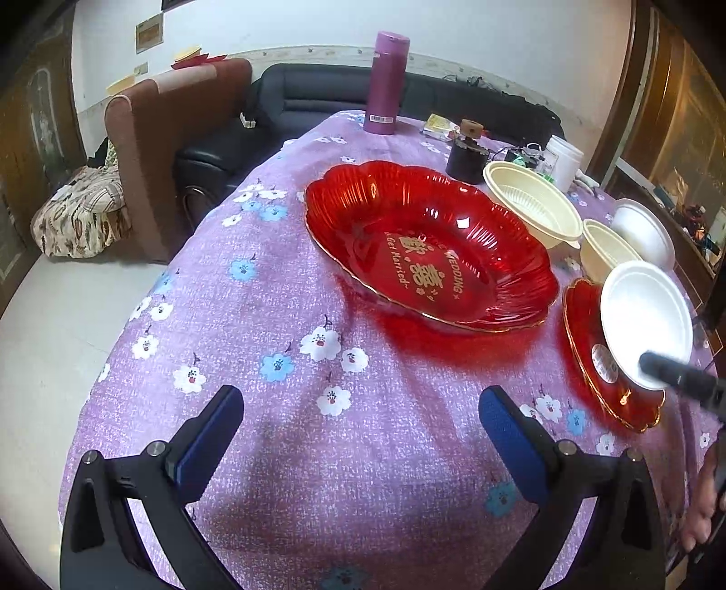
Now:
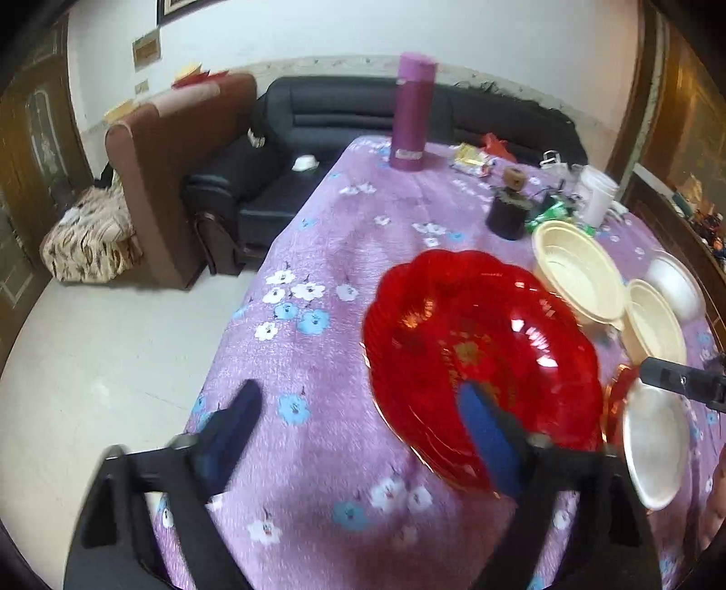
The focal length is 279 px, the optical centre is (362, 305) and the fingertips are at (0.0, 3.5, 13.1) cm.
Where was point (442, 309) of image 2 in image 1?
[389, 209]
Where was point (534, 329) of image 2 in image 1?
[479, 229]
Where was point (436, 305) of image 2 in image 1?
[382, 201]
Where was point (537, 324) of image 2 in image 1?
[482, 224]
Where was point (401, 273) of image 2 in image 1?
[349, 168]
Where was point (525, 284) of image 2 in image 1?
[469, 190]
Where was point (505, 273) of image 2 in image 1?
[450, 183]
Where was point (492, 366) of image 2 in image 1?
[437, 258]
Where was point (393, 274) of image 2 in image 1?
[341, 169]
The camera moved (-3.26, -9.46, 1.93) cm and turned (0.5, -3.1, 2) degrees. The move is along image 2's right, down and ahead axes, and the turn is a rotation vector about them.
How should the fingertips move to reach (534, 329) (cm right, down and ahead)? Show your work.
Same point in image 1: (479, 229)
Lens distortion: too large to triangulate
Depth by eye ≈ 21.6 cm
Right of the camera ≈ 15.5 cm
Down from the camera ≈ 2.1 cm
Offset = (right, down, depth) - fingertips = (15.5, 2.1, 21.6) - (0.0, 3.5, 13.1) = (15.5, -1.4, 8.5) cm
Between the fingers? no
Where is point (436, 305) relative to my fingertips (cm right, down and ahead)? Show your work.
Same point in image 1: (382, 201)
Lens distortion: small
Corrected for the turn = (382, 201) rotated by (-0.5, 3.1, -2) degrees = (394, 202)
Shift in y = 202 - 305 = -103 px
Pixels from centre = 202 - 305 = -103 px
Depth = (focal length * move down - pixels from centre * move ahead) / shift = (279 * (-9.46) - (-103) * 1.93) / (-103) = (-2639.34 - (-198.79)) / (-103) = -2440.55 / (-103) = 23.7 cm
Right of the camera ≈ 6.5 cm
Down from the camera ≈ -0.1 cm
Offset = (right, down, depth) - fingertips = (6.5, -0.1, 23.7) - (0.0, 3.5, 13.1) = (6.5, -3.6, 10.6) cm
Between the fingers? no
